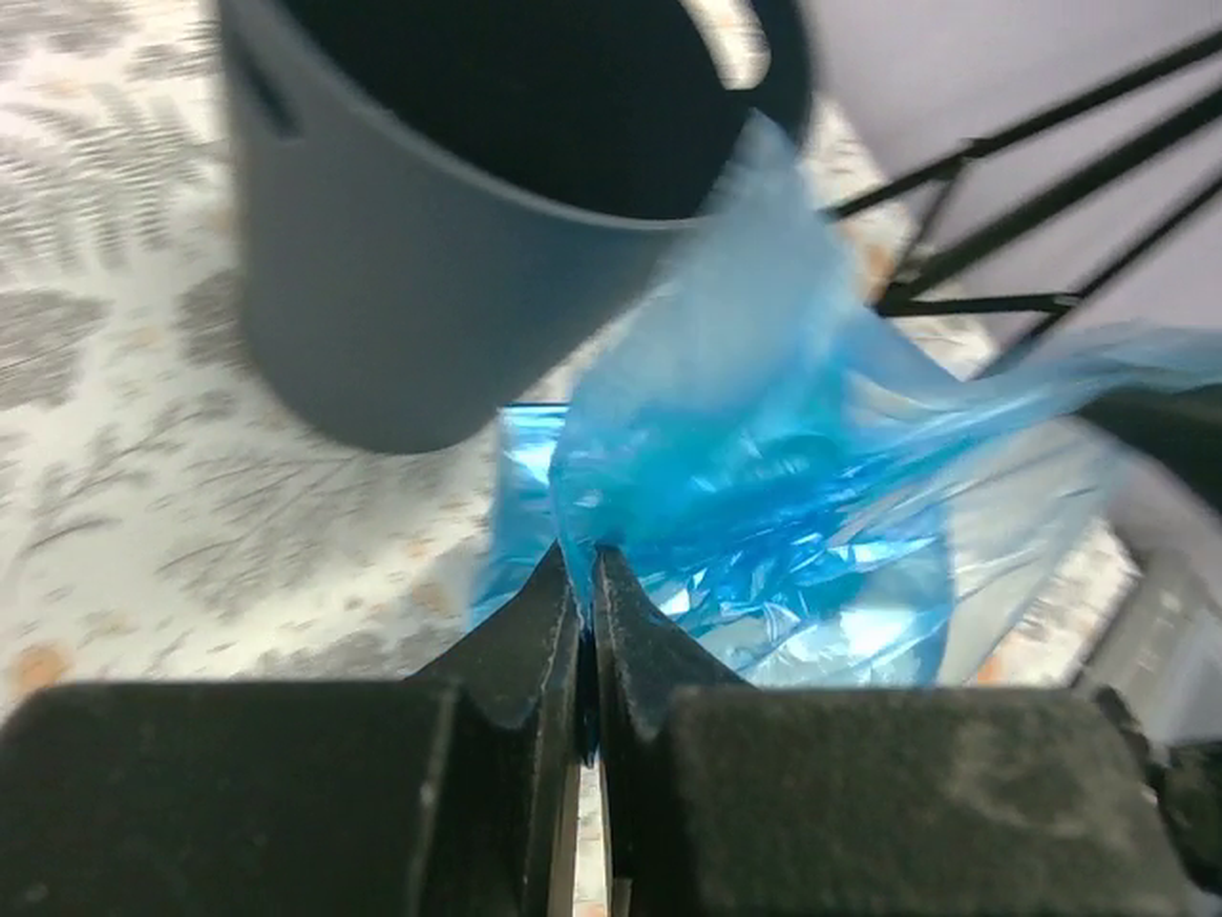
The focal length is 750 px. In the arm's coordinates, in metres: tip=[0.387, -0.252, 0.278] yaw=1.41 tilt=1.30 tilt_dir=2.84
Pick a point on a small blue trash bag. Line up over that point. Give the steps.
Small blue trash bag: at (783, 467)
Spot straight below the gripper: (362, 683)
Gap right in the picture ~ 0.029 m
Gap up in the picture ~ 0.015 m
Picture right, in the arm's axes = (cos(yaw), sin(yaw)) = (cos(1.41), sin(1.41)) = (0.160, 0.987)
Picture up, in the arm's axes = (-sin(yaw), cos(yaw)) = (-0.987, 0.160)
Move = gap right * picture right + gap up * picture up = 0.029 * (0.160, 0.987) + 0.015 * (-0.987, 0.160) = (-0.010, 0.031) m
Goal = tip + move = (0.387, -0.252) + (-0.010, 0.031) = (0.377, -0.221) m
Length of the move = sqrt((-0.010)**2 + 0.031**2) = 0.033 m
Lined up before moving (within 0.02 m)? 0.033 >= 0.02, so no
